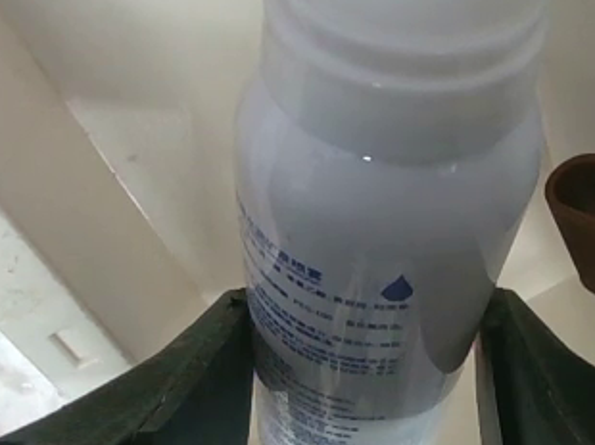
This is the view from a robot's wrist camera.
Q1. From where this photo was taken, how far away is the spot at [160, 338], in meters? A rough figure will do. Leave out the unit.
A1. 0.16

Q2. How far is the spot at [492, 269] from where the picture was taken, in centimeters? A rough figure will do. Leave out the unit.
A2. 11

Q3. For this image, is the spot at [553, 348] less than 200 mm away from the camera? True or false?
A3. true

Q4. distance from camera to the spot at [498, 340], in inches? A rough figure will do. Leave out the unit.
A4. 5

